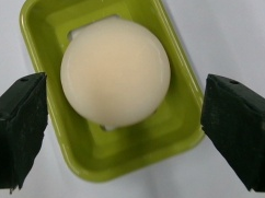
Measure the width of the soap at pixel (115,70) from the image. Roughly is fine. Tell me briefly. Roughly 6 cm.
